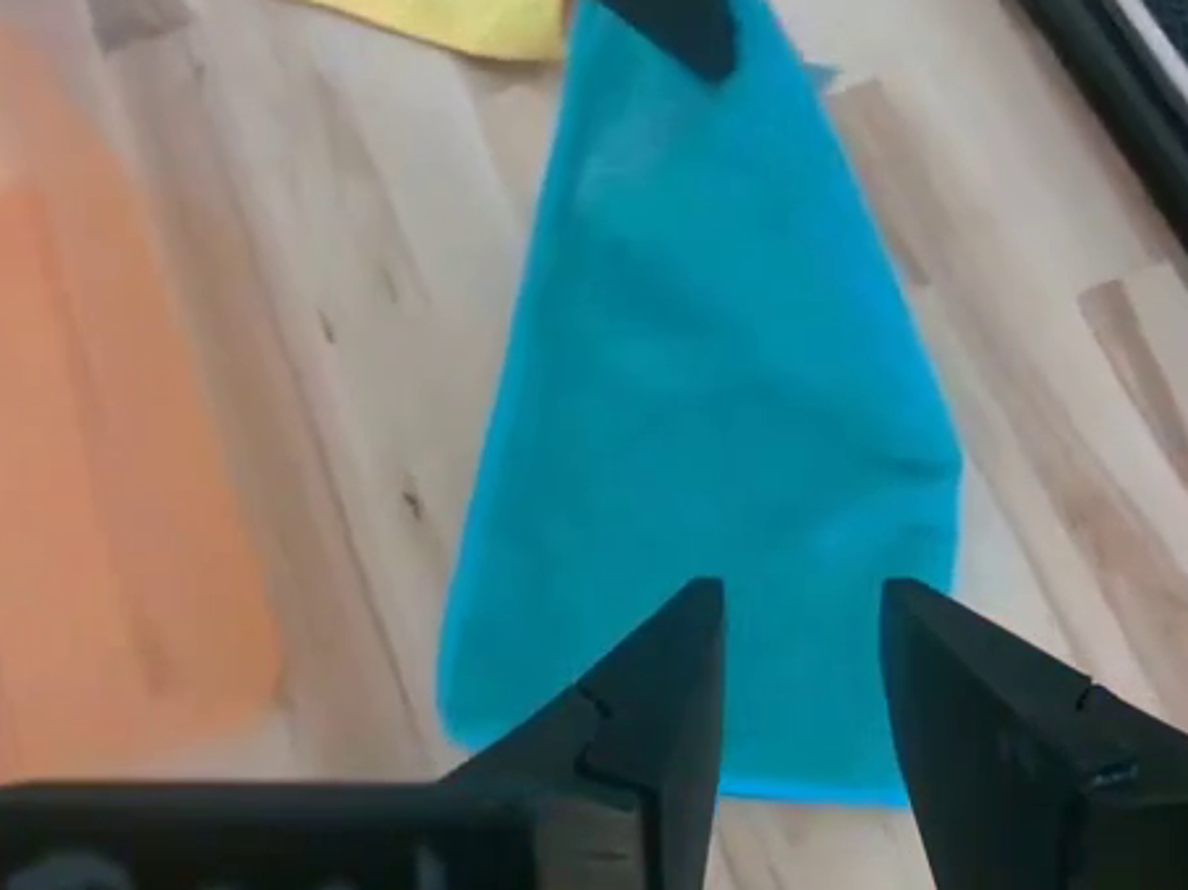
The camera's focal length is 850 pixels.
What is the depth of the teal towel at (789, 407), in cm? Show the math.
Actual size: about 16.0 cm
Edge pixels: (511, 347), (956, 443)
Apparent size = sqrt((956 - 511)^2 + (443 - 347)^2) = 455 px
Depth = focal length * actual size / apparent size = 850 * 16.0 / 455 = 29.9 cm
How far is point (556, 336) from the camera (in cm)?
30.1
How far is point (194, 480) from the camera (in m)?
0.30
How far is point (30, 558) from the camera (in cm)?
29.1
